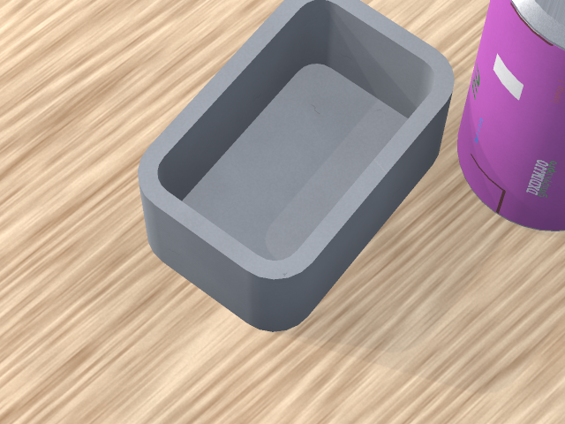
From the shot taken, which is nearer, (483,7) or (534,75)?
(534,75)

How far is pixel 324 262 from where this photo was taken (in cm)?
49.8

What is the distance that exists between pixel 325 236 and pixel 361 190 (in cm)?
2.1

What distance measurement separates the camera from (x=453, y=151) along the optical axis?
1.819 ft

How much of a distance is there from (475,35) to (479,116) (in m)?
0.080

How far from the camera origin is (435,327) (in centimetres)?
52.4

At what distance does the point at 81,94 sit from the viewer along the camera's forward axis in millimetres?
563

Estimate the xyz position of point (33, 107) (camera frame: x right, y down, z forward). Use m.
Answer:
(-0.093, -0.039, 0.561)

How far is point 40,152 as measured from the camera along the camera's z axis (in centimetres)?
55.2

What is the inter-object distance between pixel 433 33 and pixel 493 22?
111mm

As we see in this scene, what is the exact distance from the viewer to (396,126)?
1.822 ft

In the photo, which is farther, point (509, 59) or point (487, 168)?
point (487, 168)

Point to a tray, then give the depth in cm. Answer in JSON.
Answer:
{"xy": [294, 157], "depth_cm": 54.9}

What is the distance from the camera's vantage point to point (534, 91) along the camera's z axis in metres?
0.462

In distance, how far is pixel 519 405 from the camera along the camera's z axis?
0.512m

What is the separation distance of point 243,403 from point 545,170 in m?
0.128

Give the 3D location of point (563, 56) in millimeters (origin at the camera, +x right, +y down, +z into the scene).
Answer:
(82, -45, 439)

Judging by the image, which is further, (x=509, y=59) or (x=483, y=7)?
(x=483, y=7)
